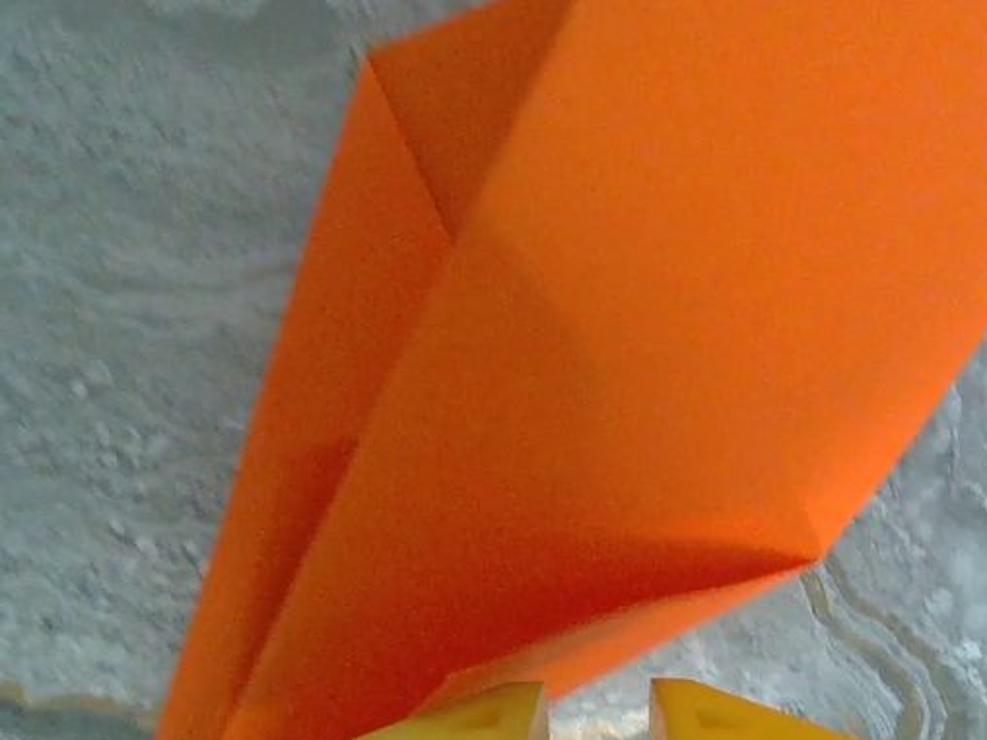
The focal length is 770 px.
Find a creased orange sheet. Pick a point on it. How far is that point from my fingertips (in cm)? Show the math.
Where the fingertips would meet: at (595, 722), depth ≈ 9.3 cm
Creased orange sheet: at (667, 241), depth ≈ 12.1 cm
Forward = object depth - fingertip depth = 12.1 - 9.3 = 2.8 cm
Right of the fingertips ≈ 1.2 cm
Down from the fingertips ≈ -6.6 cm
Distance = sqrt(forward^2 + right^2 + down^2) = sqrt(2.8^2 + 1.2^2 + (-6.6)^2) = 7.3 cm
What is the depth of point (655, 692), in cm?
8.5
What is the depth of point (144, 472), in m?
0.111
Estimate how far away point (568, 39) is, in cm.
11.0
